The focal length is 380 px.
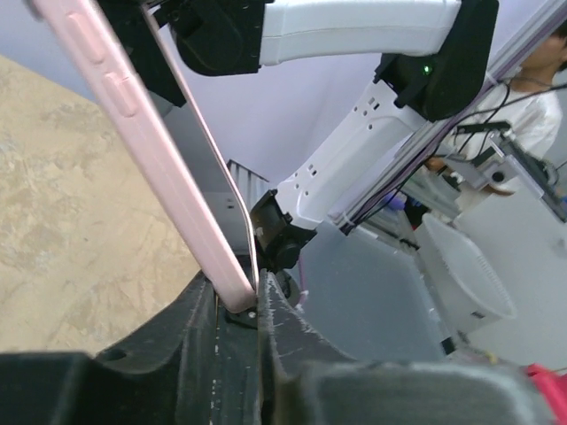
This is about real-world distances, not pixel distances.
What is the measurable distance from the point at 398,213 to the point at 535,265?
1773mm

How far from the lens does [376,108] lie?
1.397 feet

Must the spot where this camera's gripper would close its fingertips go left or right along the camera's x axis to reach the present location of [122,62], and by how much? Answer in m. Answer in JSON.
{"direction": "left", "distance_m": 0.023}

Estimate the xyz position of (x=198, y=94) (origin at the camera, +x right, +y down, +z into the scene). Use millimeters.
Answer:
(-165, -227, 722)

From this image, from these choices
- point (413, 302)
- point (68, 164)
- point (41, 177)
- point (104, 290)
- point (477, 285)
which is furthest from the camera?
point (477, 285)

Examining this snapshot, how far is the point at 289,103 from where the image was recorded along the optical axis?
2.439 feet

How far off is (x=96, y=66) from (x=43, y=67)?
71.6 centimetres

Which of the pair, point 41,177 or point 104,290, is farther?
point 41,177

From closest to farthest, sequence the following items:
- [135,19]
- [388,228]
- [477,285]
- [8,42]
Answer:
[135,19]
[8,42]
[388,228]
[477,285]

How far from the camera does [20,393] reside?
0.097 feet

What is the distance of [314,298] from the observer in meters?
0.661

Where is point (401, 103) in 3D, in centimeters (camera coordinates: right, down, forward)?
(12.2, -11.4, 40.5)

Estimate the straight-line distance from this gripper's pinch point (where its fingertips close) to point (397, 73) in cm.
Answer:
34.1

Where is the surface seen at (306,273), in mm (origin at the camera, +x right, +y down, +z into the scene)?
(41, 111, 700)

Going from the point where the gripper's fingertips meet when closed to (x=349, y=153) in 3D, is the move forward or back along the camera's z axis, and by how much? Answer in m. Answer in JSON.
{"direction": "forward", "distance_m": 0.306}

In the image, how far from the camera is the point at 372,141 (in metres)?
0.439

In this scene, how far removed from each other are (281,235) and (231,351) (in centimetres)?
16.3

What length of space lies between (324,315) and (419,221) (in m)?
0.757

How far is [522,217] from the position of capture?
2.697m

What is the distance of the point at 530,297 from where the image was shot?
94.02 inches

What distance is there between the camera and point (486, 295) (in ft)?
3.874

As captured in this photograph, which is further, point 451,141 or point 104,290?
point 451,141

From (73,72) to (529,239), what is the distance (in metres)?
2.792

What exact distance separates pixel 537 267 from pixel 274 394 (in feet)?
9.489

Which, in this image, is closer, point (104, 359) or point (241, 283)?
point (104, 359)

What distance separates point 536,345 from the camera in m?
2.223

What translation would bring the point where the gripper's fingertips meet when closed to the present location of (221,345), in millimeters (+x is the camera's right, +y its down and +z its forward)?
(-62, 145, 333)
